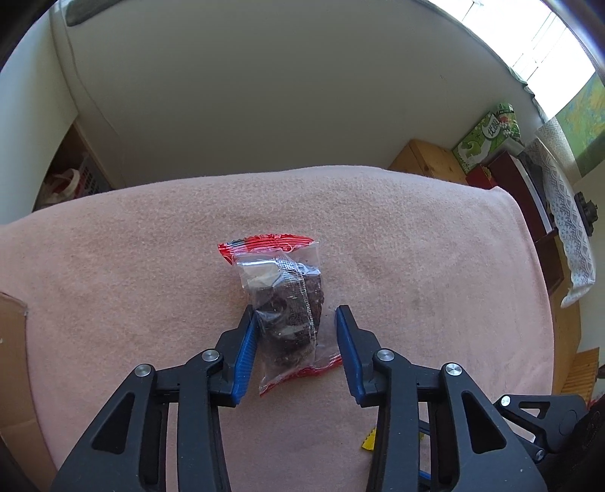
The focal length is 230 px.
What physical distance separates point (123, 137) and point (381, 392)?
25.84 inches

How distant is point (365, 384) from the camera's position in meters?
0.066

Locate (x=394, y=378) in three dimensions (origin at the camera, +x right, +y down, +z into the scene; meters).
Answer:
(0.031, 0.041, 0.063)

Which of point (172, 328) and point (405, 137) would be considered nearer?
point (172, 328)

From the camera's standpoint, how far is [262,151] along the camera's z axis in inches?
23.11

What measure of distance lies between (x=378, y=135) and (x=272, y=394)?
0.687 m

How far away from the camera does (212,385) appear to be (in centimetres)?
6.4

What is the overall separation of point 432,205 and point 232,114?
0.474 metres

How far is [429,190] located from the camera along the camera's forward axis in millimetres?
185

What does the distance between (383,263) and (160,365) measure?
0.502ft

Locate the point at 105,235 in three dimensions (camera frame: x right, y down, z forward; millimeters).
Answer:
(-129, -10, 117)

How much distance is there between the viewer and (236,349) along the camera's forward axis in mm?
80

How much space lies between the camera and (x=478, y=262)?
0.564ft

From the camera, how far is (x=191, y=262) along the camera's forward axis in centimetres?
12.6

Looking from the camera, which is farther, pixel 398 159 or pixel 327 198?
pixel 398 159

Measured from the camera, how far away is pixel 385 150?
660mm

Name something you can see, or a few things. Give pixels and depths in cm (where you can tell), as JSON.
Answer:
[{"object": "green carton", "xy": [488, 136]}, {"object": "pink blanket", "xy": [114, 273], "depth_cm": 11.1}, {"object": "wooden box", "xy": [427, 159], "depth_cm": 59.9}]

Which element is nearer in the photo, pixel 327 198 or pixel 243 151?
pixel 327 198
